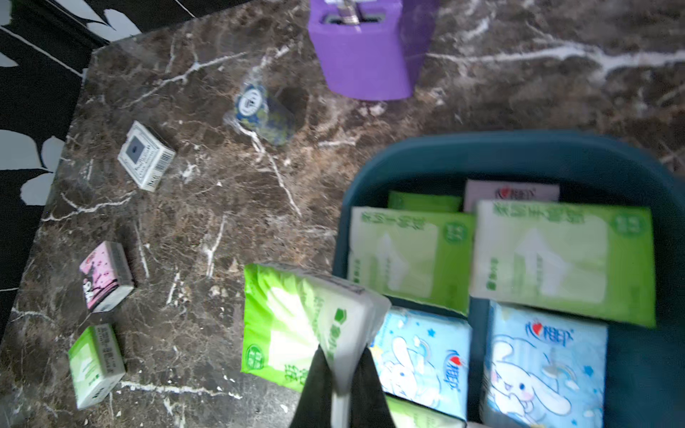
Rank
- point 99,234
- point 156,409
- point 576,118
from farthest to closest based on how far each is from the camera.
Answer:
point 99,234
point 156,409
point 576,118

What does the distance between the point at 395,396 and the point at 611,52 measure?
0.279m

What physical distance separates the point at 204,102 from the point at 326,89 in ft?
0.648

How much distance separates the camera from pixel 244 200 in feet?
0.929

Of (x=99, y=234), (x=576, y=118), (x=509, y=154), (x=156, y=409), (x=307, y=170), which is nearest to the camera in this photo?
(x=509, y=154)

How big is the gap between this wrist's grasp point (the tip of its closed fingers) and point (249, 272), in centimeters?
5.2

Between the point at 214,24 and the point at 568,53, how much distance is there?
0.441 metres

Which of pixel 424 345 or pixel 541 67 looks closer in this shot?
pixel 424 345

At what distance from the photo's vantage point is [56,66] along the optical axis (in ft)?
1.609

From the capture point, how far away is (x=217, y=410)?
0.813 ft

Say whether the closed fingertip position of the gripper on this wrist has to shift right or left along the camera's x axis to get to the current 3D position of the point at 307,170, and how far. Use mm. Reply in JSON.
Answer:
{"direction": "left", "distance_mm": 35}

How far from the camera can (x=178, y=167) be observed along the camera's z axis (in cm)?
33.8

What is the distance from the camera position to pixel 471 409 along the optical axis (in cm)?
15.6

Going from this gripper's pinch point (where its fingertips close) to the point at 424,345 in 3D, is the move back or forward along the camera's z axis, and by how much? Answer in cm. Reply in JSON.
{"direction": "forward", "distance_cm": 6.3}

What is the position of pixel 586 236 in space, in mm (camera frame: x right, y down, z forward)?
(120, 7, 116)

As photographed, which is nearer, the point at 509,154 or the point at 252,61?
the point at 509,154

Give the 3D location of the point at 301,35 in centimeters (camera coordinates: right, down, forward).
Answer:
(-4.6, -21.2, 29.6)

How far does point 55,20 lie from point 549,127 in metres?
0.818

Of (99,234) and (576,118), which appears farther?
(99,234)

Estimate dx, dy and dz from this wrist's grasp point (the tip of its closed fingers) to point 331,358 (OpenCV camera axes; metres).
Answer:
(-0.003, -0.007, -0.014)

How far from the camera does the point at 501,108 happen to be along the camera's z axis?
0.197 metres

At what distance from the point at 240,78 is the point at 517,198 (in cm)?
34.3

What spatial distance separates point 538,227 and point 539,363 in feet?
0.239

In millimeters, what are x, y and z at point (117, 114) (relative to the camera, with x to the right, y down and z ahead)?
(-396, -177, 429)

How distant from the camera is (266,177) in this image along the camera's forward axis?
27.6 centimetres

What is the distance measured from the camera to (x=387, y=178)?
0.588ft

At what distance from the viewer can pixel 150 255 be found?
32.8 centimetres
